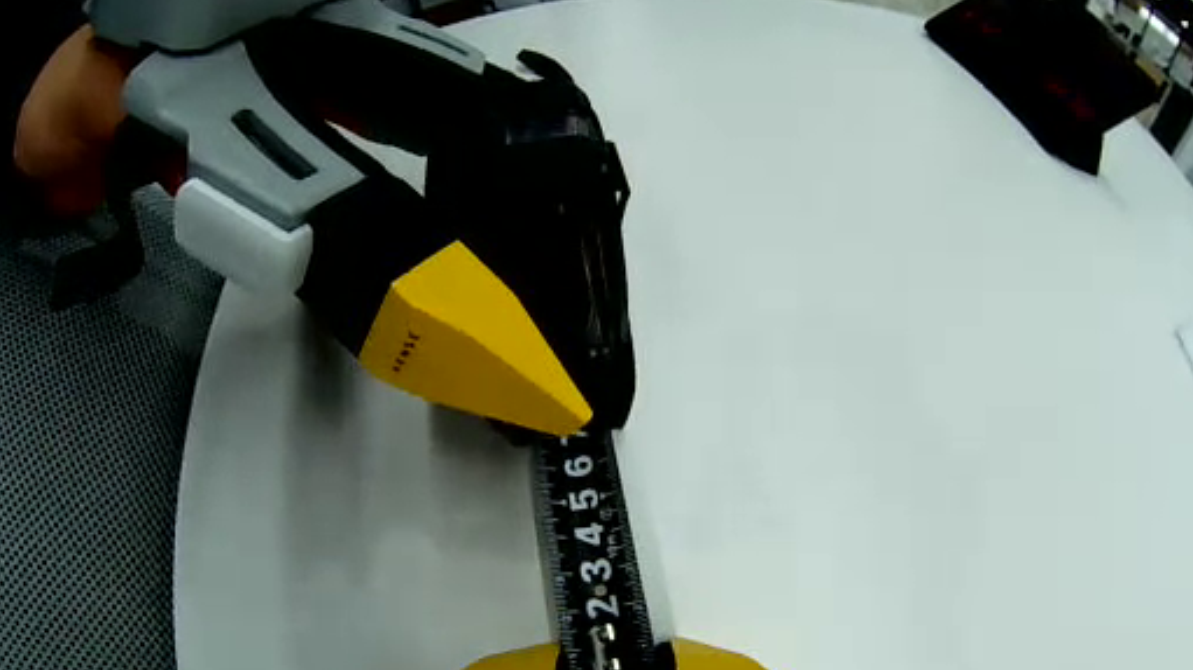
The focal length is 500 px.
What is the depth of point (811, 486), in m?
0.143
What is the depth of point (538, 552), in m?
0.139
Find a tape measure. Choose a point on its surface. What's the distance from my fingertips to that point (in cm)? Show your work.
Where the fingertips would meet: pixel (628, 623), depth ≈ 12.5 cm
Tape measure: pixel (605, 643), depth ≈ 10.6 cm
Ahead = object depth − fingertip depth = 10.6 − 12.5 = -1.9 cm
Right of the fingertips ≈ -0.6 cm
Down from the fingertips ≈ -0.4 cm
Straight-line distance = √(ahead² + right² + down²) = √((-1.9)² + (-0.6)² + (-0.4)²) = 2.0 cm
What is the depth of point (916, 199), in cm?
20.1
